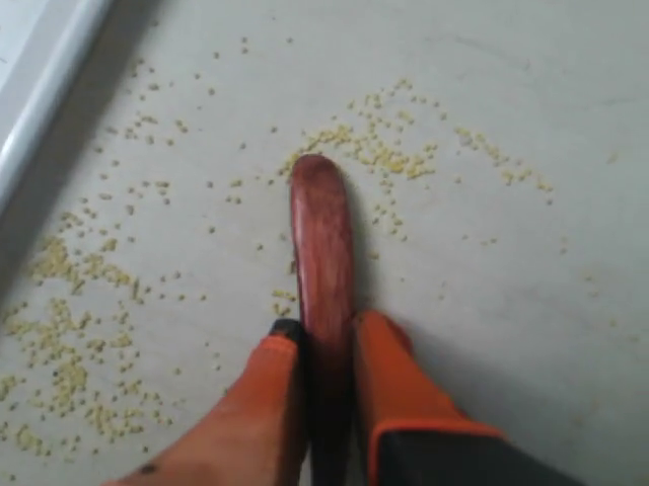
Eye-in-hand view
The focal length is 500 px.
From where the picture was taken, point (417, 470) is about 6.1 centimeters away.
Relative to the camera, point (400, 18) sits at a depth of 13.2 centimeters.
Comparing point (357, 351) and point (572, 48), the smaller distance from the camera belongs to point (357, 351).
